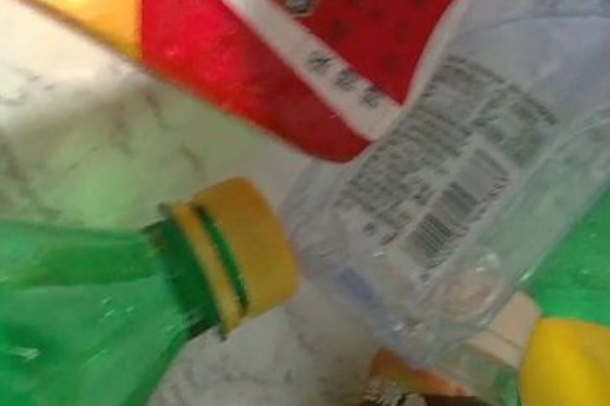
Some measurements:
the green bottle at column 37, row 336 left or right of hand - left
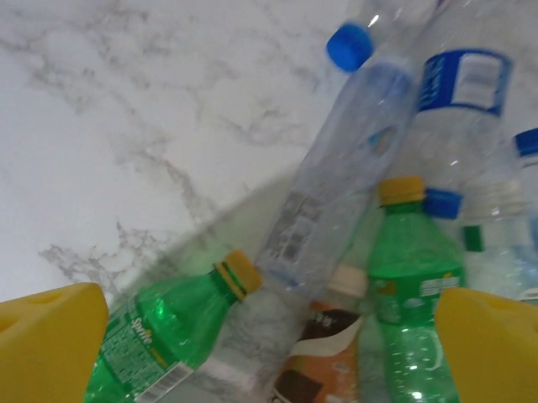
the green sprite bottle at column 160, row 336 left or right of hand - left
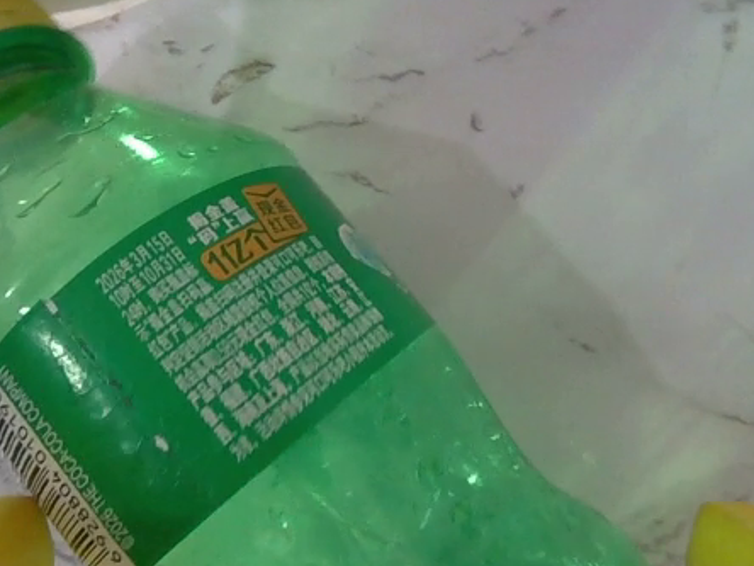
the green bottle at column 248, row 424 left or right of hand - left
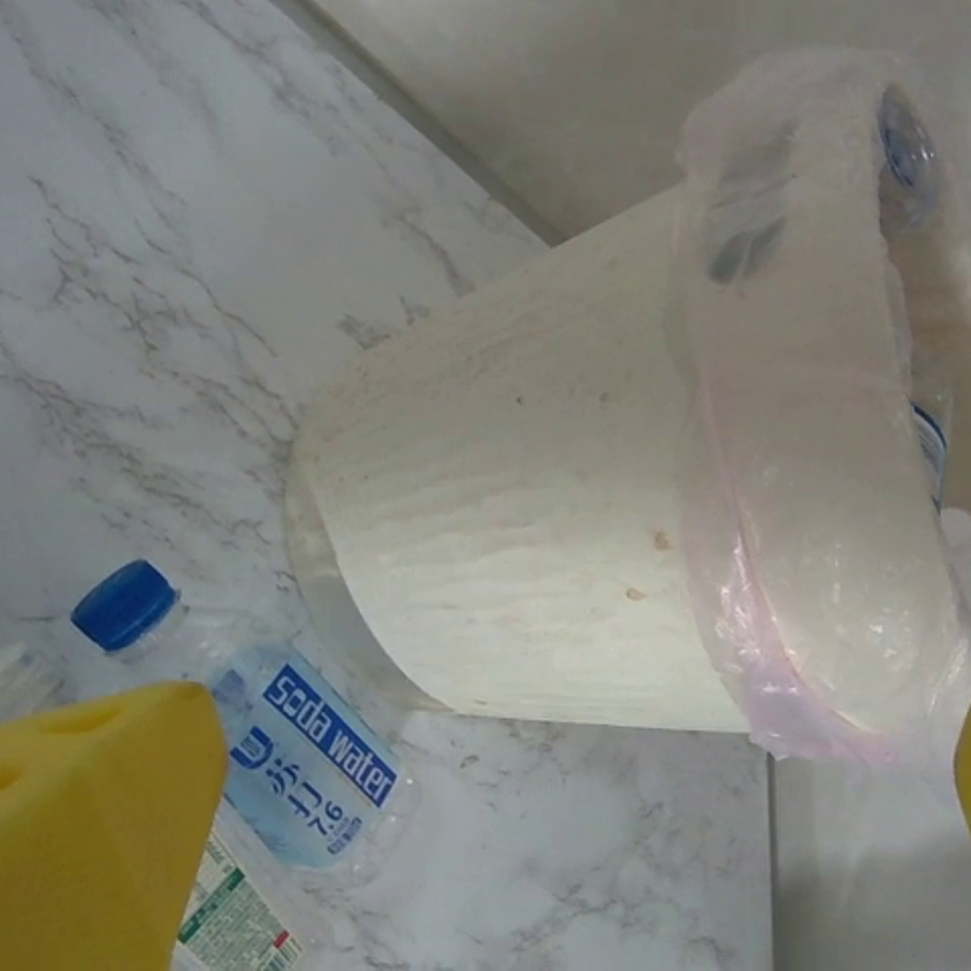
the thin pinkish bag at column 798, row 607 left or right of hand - right
